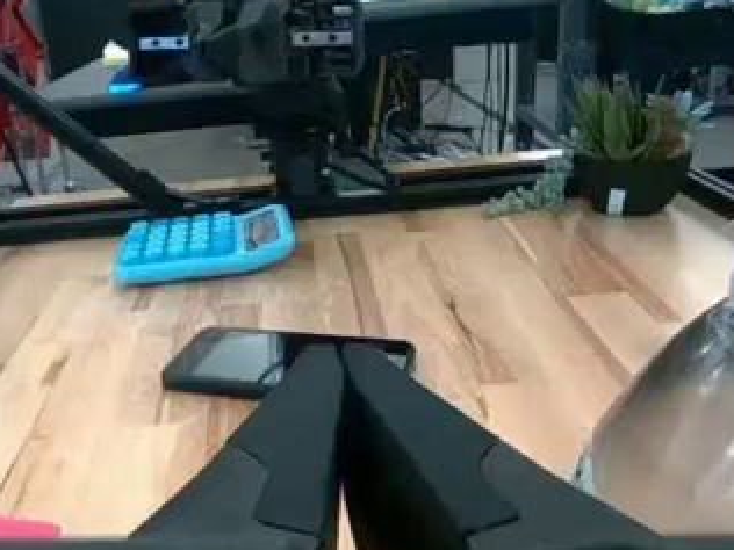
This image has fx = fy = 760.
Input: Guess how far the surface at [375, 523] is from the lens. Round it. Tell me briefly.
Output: The camera is 9cm from the surface at [375, 523].
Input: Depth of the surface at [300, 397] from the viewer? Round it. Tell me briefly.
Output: About 8cm.
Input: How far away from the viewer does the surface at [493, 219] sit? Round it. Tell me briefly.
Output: It's roughly 72cm from the lens.
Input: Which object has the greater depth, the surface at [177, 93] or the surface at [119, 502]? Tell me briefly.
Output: The surface at [177, 93] is deeper.
